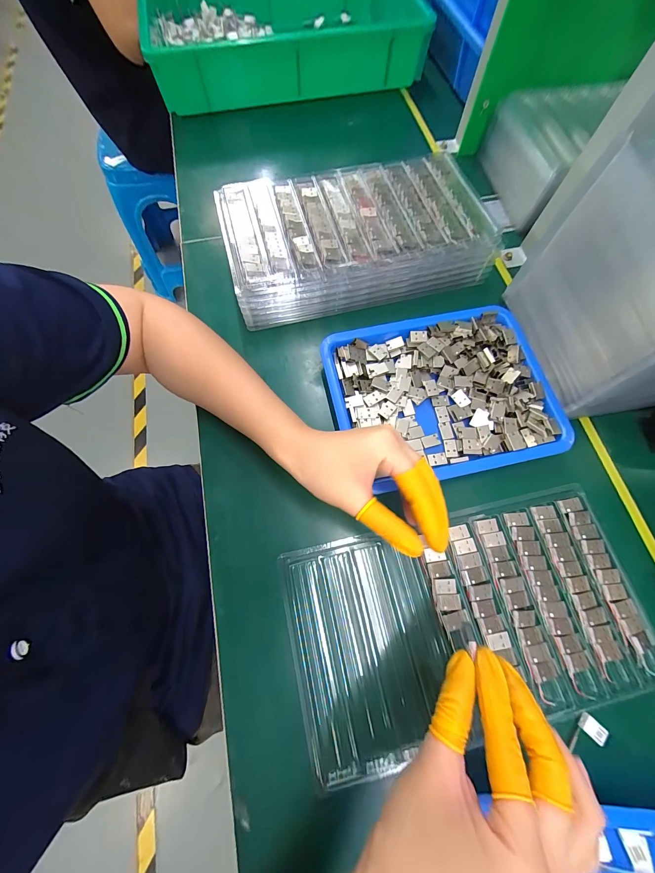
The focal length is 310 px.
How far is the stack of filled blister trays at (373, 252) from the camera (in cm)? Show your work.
Edge pixels: (228, 264), (485, 210)
Physical size: about 32.1 cm
Size in the image = sqrt((485 - 228)^2 + (264 - 210)^2) = 263 px
Depth = focal length * physical size / size in the image = 310 * 32.1 / 263 = 37.8 cm
